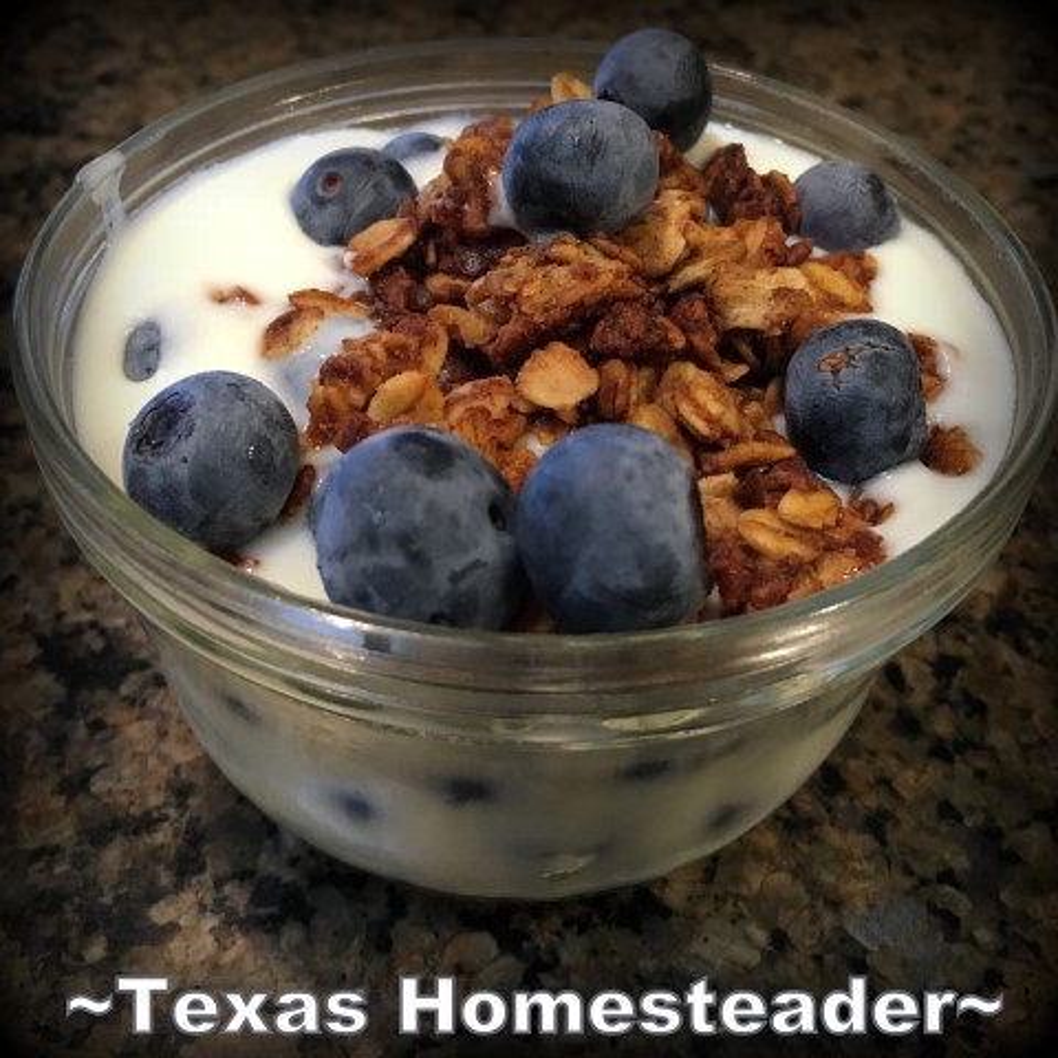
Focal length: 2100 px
[request] The granola cluster near 616,347: how long?
[reply] 5.8 cm
[request] More than 3.6 cm wide: is that true of the blueberry near 419,532? True or false?
[reply] False
[request] Report the depth value at the blueberry near 419,532.
[reply] 16.0 cm
